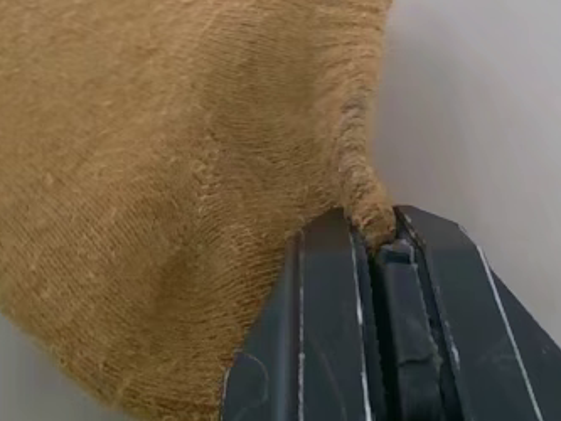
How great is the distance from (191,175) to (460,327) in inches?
2.01

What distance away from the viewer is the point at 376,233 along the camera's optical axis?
8.9 cm

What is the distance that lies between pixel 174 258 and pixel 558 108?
0.08 m

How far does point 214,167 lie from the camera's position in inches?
4.07

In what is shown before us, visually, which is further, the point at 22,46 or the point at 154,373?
the point at 22,46

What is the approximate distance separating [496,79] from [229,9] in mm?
58

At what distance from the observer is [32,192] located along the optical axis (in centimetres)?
10.4

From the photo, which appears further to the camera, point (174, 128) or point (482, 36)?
point (482, 36)

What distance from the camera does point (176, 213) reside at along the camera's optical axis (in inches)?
3.93

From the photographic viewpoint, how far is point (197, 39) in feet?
0.37

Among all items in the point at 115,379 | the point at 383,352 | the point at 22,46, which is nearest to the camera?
the point at 383,352

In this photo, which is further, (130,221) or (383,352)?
(130,221)

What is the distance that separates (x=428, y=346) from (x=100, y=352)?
0.05 meters

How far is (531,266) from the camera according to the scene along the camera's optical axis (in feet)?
0.37

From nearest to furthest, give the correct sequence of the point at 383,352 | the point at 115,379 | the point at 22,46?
the point at 383,352
the point at 115,379
the point at 22,46

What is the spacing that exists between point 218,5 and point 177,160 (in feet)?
0.10

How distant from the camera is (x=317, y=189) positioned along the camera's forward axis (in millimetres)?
99

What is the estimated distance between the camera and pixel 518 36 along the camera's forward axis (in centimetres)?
14.1

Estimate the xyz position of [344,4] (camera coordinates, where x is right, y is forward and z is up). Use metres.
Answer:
(0.011, 0.109, 0.035)

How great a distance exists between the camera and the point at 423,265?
0.07 m

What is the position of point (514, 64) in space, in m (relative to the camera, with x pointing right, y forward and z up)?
(0.049, 0.136, 0.031)

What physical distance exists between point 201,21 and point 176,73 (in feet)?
0.04

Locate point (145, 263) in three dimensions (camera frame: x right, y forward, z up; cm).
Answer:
(-1.9, 9.7, -0.7)
